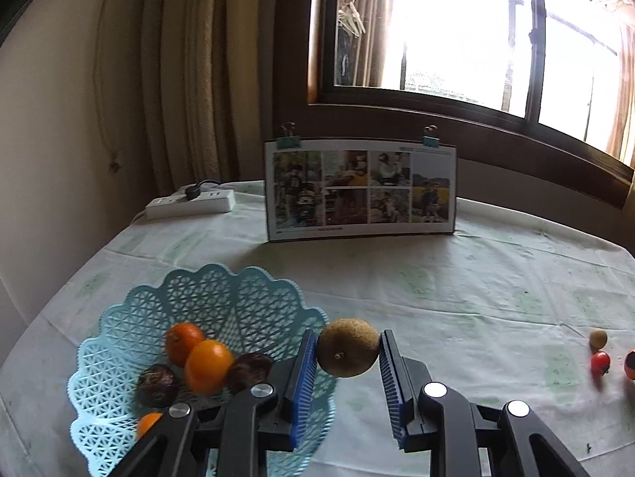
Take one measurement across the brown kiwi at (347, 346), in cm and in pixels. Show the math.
Actual size: about 2.6 cm
Edges: (347, 318), (347, 377)
Size in pixels = 377 - 318 = 59 px
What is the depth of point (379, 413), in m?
0.191
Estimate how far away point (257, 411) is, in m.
0.071
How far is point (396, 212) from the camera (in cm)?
40.2
